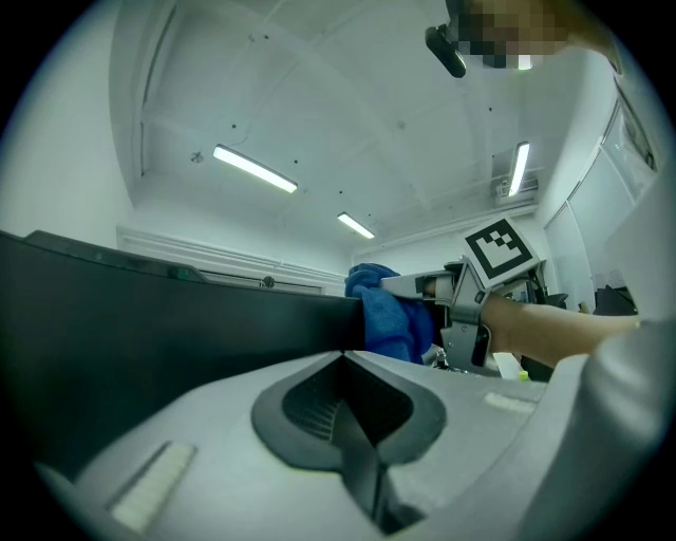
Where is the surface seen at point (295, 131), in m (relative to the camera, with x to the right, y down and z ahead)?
(-0.607, -1.901, 1.724)

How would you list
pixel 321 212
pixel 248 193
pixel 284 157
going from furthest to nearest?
pixel 321 212
pixel 248 193
pixel 284 157

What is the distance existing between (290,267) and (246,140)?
7.551ft

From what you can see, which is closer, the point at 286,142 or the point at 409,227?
the point at 286,142

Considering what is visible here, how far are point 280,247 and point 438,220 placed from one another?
3.617 meters

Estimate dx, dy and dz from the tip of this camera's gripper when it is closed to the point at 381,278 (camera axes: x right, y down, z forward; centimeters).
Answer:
(5.3, -4.2, 11.7)

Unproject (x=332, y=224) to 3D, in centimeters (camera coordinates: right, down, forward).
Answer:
(-18.7, -113.3, 381.1)

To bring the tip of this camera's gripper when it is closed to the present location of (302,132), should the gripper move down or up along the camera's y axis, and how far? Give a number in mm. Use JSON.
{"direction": "up", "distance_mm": 1944}

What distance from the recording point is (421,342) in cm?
16.4

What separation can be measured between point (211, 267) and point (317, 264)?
2.262 meters

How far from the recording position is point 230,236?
2.508 meters

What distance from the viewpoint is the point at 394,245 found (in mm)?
3895

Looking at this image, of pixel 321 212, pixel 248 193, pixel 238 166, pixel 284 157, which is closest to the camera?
pixel 238 166

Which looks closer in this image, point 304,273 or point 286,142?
point 286,142

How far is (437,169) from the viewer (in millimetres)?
2218

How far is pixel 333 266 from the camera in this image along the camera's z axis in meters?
4.222

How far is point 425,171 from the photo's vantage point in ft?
7.572

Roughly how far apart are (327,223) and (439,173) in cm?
258.7

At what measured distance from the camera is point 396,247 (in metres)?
3.933

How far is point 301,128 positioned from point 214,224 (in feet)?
6.867

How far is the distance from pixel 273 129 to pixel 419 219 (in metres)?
3.522

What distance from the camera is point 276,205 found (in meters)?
3.015

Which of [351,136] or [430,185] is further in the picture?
[430,185]

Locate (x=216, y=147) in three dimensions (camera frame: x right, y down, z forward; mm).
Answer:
(-1373, -1372, 1234)

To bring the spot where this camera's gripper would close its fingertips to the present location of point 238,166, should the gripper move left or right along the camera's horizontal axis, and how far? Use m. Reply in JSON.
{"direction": "left", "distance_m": 1.236}

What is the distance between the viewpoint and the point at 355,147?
2.013 m

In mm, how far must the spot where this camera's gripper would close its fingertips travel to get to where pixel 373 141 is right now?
2658
